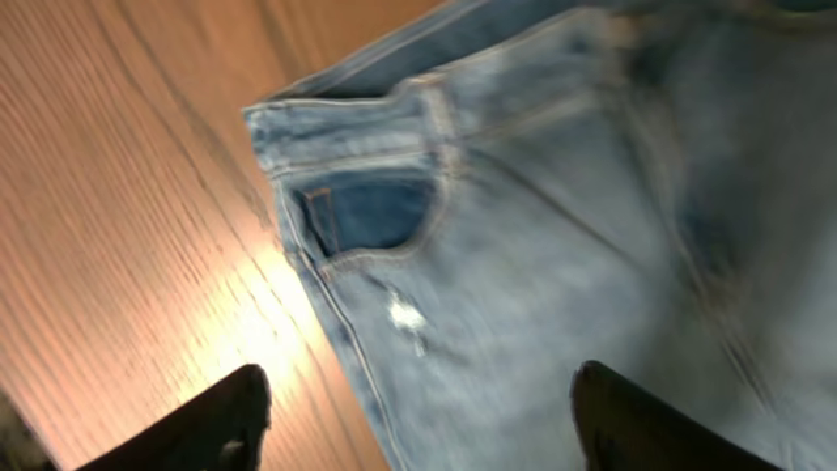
end effector approach distance the denim: 6.5 inches.
the denim left/right of gripper: Right.
the waistband at pixel <327, 122> along-axis offset from the fingertips: 6.8 inches.
the waistband at pixel <327, 122> sideways distance from gripper: 2.1 inches left.
the waistband at pixel <327, 122> up/down offset (gripper frame): 0.9 inches up.
